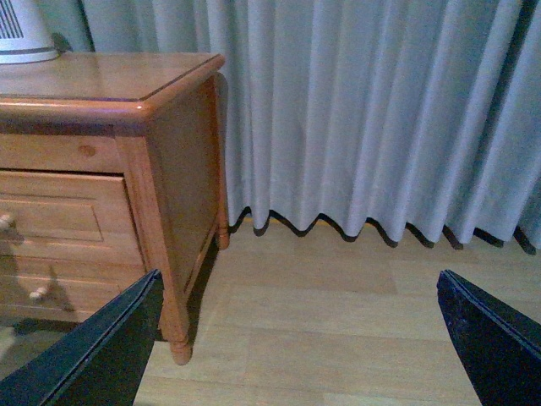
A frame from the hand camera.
(1) depth of point [314, 80]
Measure in mm. Format: JSON
Solution: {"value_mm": 771}
(2) From the camera's viewpoint, is point [298, 342] closer in than point [35, 281]? Format: JSON
Solution: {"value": false}
(3) Camera distance of point [373, 37] (mm)? Format: JSON
Solution: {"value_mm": 741}
(4) If I drew a straight line from point [35, 281] to point [373, 37], how long would it be (mm)? Format: JSON
Solution: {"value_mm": 812}
